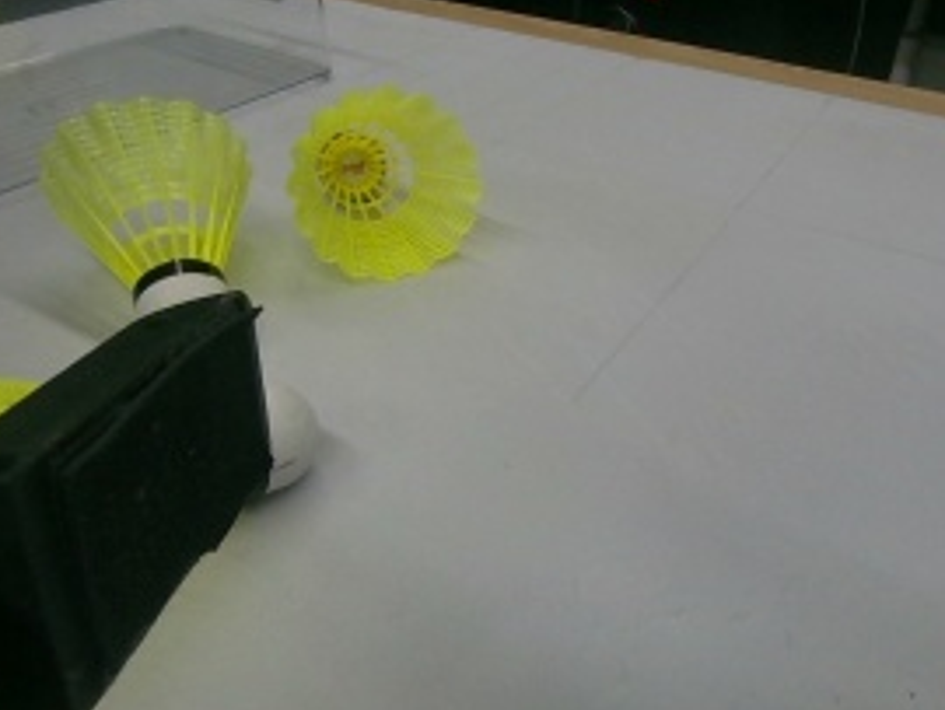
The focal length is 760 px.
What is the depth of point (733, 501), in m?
0.187
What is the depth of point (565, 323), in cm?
24.3
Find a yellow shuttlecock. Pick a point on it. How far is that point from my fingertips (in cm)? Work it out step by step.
Where the fingertips would meet: at (632, 341), depth ≈ 11.2 cm
Yellow shuttlecock: at (386, 173), depth ≈ 26.8 cm
Forward = object depth - fingertip depth = 26.8 - 11.2 = 15.6 cm
Right of the fingertips ≈ -7.4 cm
Down from the fingertips ≈ -5.0 cm
Straight-line distance = sqrt(forward^2 + right^2 + down^2) = sqrt(15.6^2 + (-7.4)^2 + (-5.0)^2) = 18.0 cm
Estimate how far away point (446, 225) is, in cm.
26.8
